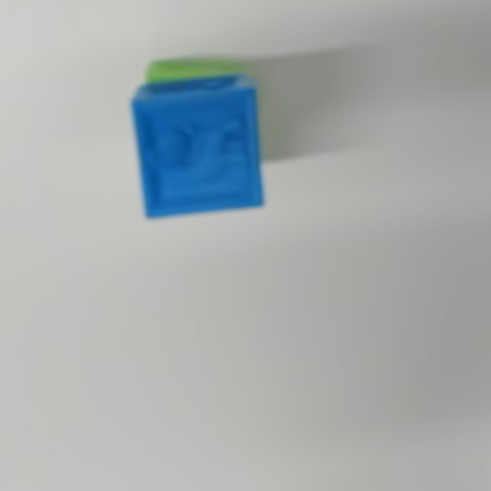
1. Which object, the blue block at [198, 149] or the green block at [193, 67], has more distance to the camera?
the green block
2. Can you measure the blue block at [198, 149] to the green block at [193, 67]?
3.7 inches
